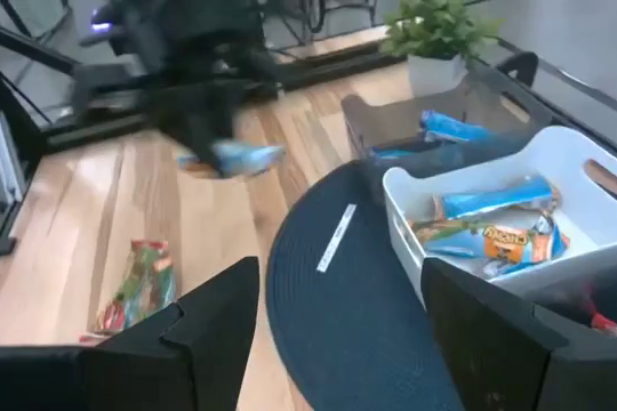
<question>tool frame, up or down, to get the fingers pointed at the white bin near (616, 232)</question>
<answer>Down</answer>
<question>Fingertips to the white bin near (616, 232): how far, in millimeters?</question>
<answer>Approximately 337 mm</answer>
